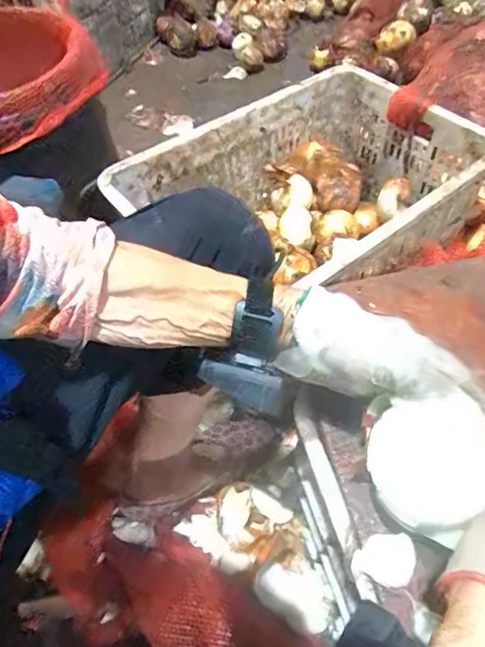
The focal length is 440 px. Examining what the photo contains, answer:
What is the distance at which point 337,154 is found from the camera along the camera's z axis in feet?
2.763

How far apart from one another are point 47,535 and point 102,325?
1.342 ft

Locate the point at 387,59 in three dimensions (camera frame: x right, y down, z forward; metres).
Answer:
(0.383, -0.691, 1.131)

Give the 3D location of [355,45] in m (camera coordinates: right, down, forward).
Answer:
(0.316, -0.772, 1.209)

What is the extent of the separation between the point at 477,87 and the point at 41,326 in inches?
38.54

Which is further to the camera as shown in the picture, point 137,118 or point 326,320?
point 137,118

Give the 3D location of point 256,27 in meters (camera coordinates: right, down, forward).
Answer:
(0.048, -0.935, 1.404)

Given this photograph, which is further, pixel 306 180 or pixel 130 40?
pixel 130 40

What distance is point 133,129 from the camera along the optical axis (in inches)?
48.19

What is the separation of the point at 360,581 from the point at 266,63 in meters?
1.467

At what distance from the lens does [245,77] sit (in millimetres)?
1357

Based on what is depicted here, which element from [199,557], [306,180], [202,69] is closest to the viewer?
[199,557]

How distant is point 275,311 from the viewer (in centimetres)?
32.0

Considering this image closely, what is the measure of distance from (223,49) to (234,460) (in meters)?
1.322

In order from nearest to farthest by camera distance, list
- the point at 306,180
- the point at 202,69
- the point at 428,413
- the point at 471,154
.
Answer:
the point at 428,413
the point at 471,154
the point at 306,180
the point at 202,69

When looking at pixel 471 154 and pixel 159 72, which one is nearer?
pixel 471 154

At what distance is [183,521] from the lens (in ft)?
1.962

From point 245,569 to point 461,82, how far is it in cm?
101.9

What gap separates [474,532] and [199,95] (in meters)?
1.426

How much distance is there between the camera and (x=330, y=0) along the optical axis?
160.3cm

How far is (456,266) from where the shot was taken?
470mm

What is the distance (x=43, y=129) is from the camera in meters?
0.633

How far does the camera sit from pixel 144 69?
1.444 meters
